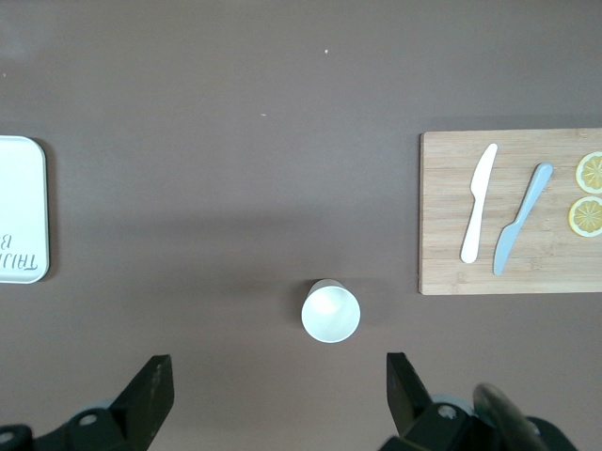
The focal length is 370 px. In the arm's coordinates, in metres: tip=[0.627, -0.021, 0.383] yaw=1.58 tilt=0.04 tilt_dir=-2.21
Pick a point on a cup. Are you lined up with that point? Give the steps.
Cup: pixel (331, 309)
Spot straight below the gripper: (302, 243)
Gap right in the image ≈ 0.042 m
Gap up in the image ≈ -0.096 m
Image right, in the arm's axes = (cos(yaw), sin(yaw)) = (cos(1.58), sin(1.58)) = (-0.009, 1.000)
Image up, in the arm's axes = (-sin(yaw), cos(yaw)) = (-1.000, -0.009)
Move = gap right × image right + gap up × image up = 0.042 × (-0.009, 1.000) + (-0.096) × (-1.000, -0.009) = (0.096, 0.043) m
Target = tip + move = (0.627, -0.021) + (0.096, 0.043) = (0.723, 0.022) m
Distance to move = √(0.096² + 0.043²) = 0.105 m
Lined up (within 0.02 m)? 0.105 ≥ 0.02, so no
